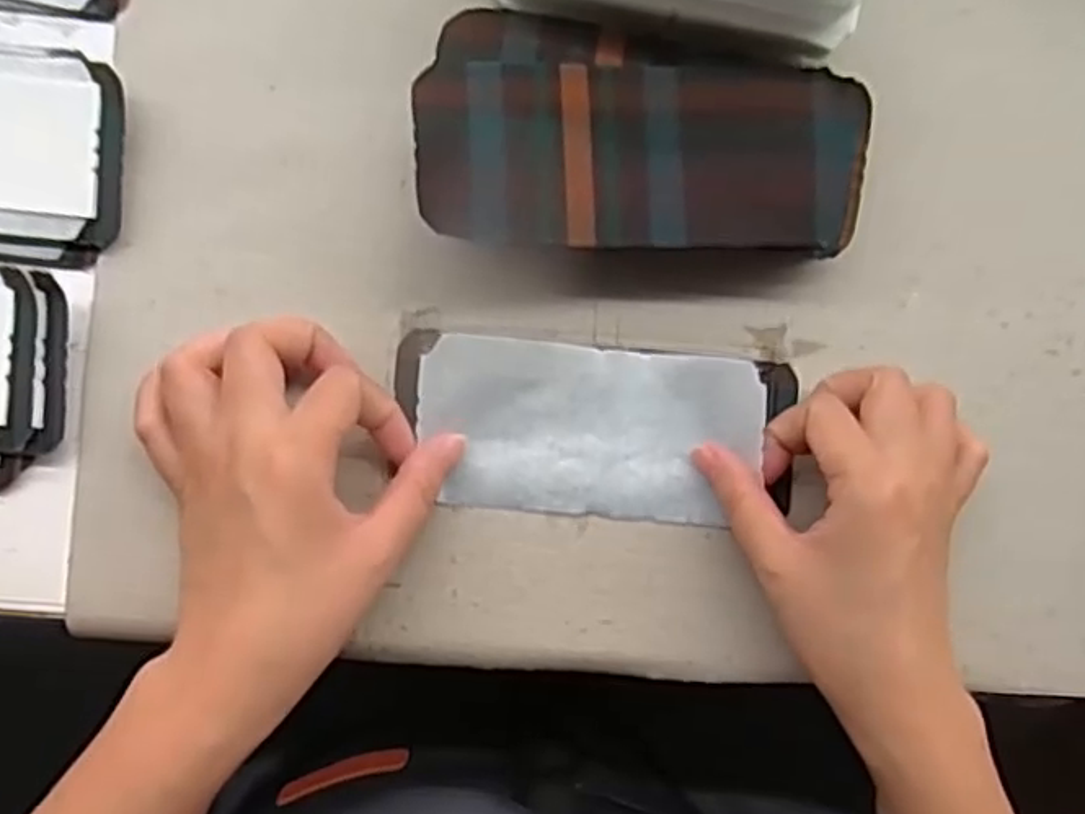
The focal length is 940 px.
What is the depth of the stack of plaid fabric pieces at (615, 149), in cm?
37.9
